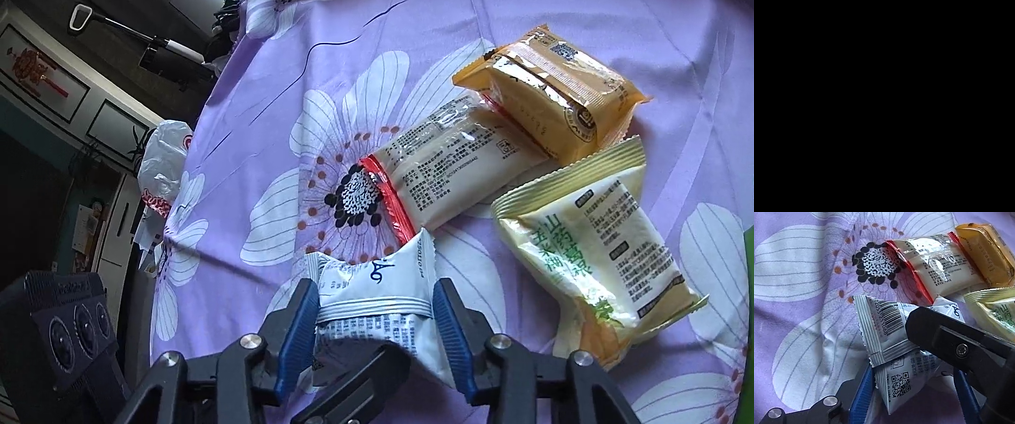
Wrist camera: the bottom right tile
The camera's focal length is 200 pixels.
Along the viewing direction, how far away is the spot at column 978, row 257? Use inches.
7.2 inches.
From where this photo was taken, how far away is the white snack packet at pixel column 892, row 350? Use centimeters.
10.8 centimeters.
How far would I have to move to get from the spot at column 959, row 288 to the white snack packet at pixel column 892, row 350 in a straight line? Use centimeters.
9.9 centimeters.
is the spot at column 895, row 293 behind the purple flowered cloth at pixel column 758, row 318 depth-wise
Yes.
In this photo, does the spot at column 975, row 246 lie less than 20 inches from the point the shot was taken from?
Yes.
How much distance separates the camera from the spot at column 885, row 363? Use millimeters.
108 millimeters.
